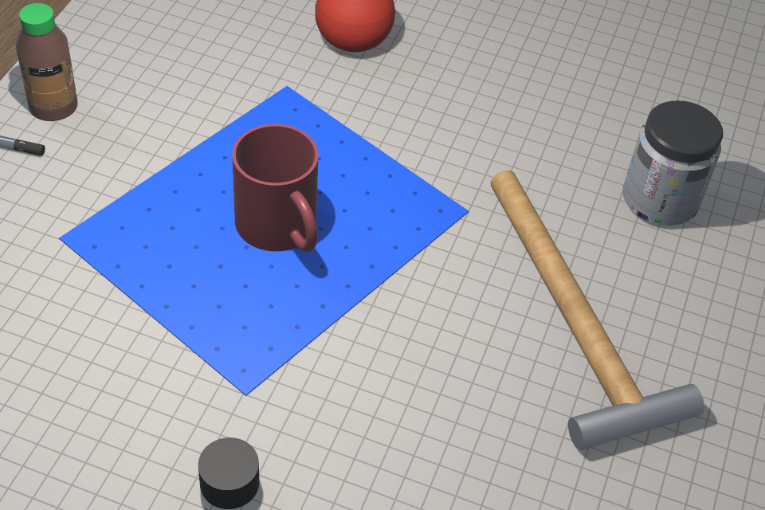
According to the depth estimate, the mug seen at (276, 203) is 1080 mm from the camera.
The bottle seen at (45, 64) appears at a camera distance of 1164 mm.
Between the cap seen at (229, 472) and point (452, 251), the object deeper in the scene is point (452, 251).
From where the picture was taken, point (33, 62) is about 1161 mm away.
